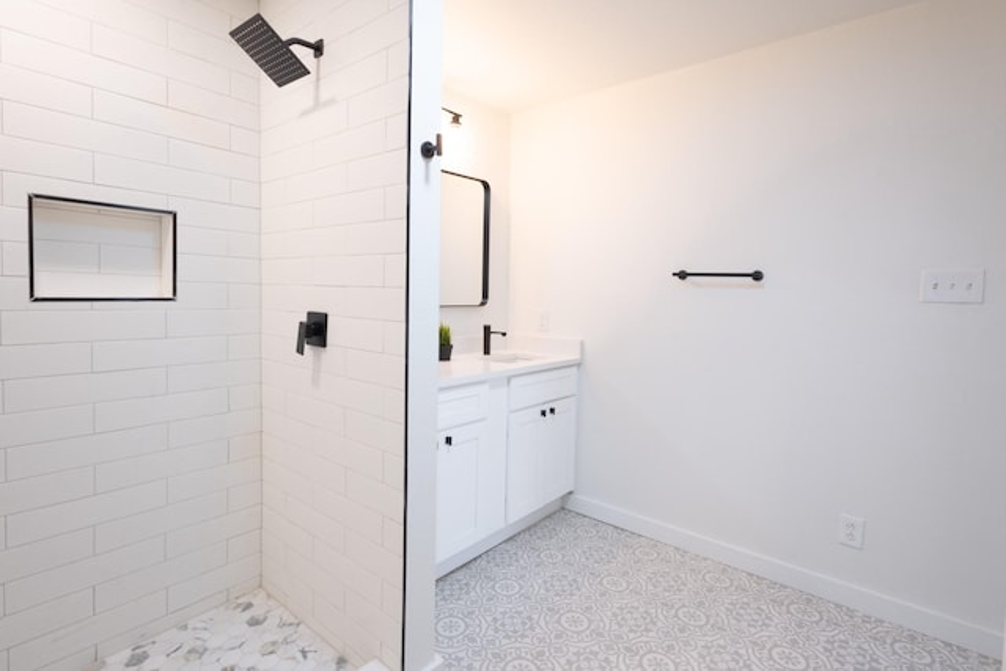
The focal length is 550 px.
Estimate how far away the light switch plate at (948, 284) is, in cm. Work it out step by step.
Edge pixels: (920, 286), (985, 286)
True size ≈ 23.3 cm
Apparent size = 985 − 920 = 65 px
Depth = focal length × true size / apparent size = 550 × 23.3 / 65 = 197.2 cm
